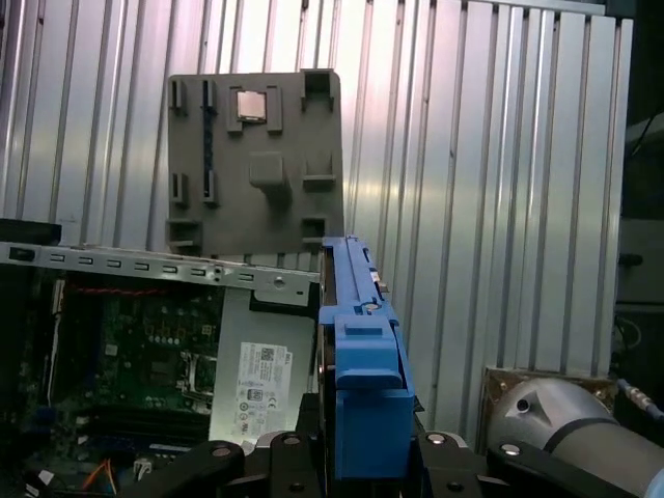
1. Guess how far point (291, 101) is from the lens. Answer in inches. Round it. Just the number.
20
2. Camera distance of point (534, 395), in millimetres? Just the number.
465
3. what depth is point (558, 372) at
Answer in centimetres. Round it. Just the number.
51
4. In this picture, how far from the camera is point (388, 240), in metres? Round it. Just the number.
0.50
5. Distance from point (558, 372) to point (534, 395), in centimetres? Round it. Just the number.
7
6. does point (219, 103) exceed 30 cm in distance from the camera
Yep.
